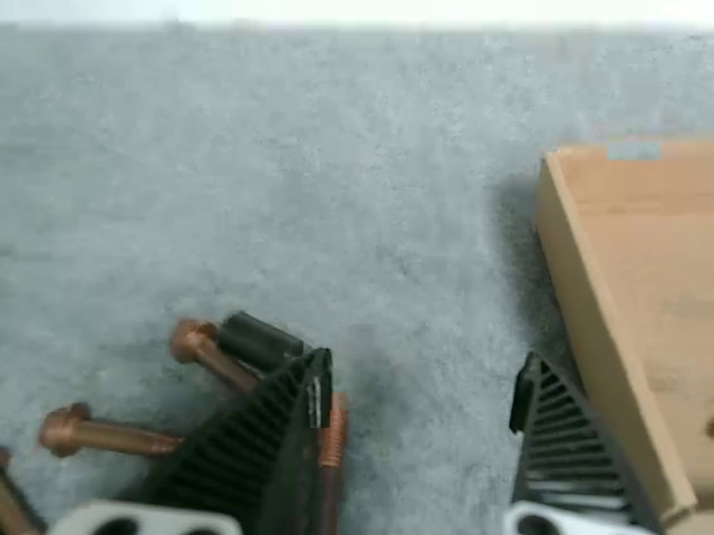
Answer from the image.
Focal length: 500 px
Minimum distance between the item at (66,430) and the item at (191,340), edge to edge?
2.7 centimeters
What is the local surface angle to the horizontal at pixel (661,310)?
1°
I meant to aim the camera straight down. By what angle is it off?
40°
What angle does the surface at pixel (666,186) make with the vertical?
8°
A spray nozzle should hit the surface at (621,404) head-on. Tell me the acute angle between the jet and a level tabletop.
1°
